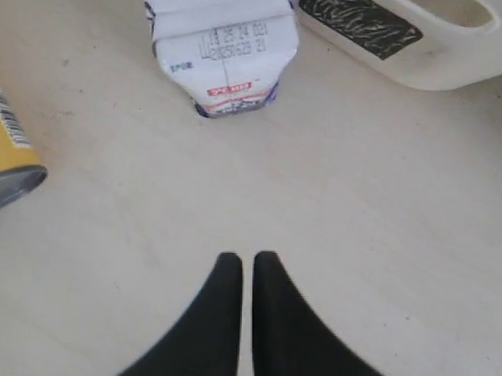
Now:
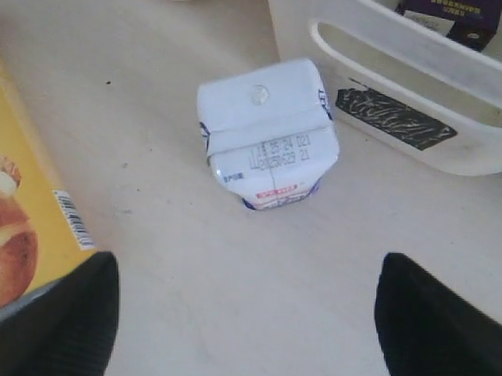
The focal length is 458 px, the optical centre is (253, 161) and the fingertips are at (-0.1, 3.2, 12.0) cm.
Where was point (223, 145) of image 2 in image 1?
[171, 30]
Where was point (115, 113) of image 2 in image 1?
[54, 2]
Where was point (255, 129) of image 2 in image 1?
[207, 13]
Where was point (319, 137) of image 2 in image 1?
[278, 26]
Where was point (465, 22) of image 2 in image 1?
out of view
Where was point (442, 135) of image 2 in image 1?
[407, 39]
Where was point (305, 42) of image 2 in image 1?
out of view
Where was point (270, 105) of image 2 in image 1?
out of view
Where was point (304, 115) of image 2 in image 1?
[262, 0]
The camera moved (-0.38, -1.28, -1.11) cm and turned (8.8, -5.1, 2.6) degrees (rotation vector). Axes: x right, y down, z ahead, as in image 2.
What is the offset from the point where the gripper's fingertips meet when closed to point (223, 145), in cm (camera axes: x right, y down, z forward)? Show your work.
Same point in image 1: (171, 30)
Lens distortion: small
Corrected for the turn = (171, 30) rotated by (-8.8, 5.1, -2.6) degrees = (210, 107)
Parallax in y = 107 - 145 = -38 px
Pixels from centre = 107 - 161 = -54 px
Depth = (focal length * move down - pixels from centre * move ahead) / parallax = (458 * (-1.28) - (-54) * (-1.11)) / (-38) = (-586.24 - 59.94) / (-38) = -646.18 / (-38) = 17.0 cm
Right of the camera = (x - centre x) * depth / focal length = (223 - 253) * 17.0 / 458 = -1.1 cm
Down from the camera = (y - centre y) * depth / focal length = (145 - 161) * 17.0 / 458 = -0.6 cm
Offset = (right, down, depth) - fingertips = (-1.1, -0.6, 17.0) - (-0.1, 3.2, 12.0) = (-1.0, -3.8, 5.0) cm
Between the fingers? no
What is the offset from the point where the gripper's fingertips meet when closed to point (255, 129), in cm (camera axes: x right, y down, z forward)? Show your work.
Same point in image 1: (207, 13)
Lens distortion: small
Corrected for the turn = (207, 13) rotated by (-8.8, 5.1, -2.6) degrees = (244, 89)
Parallax in y = 89 - 129 = -40 px
Pixels from centre = 89 - 161 = -72 px
Depth = (focal length * move down - pixels from centre * move ahead) / parallax = (458 * (-1.28) - (-72) * (-1.11)) / (-40) = (-586.24 - 79.92) / (-40) = -666.16 / (-40) = 16.7 cm
Right of the camera = (x - centre x) * depth / focal length = (255 - 253) * 16.7 / 458 = 0.1 cm
Down from the camera = (y - centre y) * depth / focal length = (129 - 161) * 16.7 / 458 = -1.2 cm
Offset = (right, down, depth) - fingertips = (0.1, -1.2, 16.7) - (-0.1, 3.2, 12.0) = (0.2, -4.4, 4.7) cm
Between the fingers? no
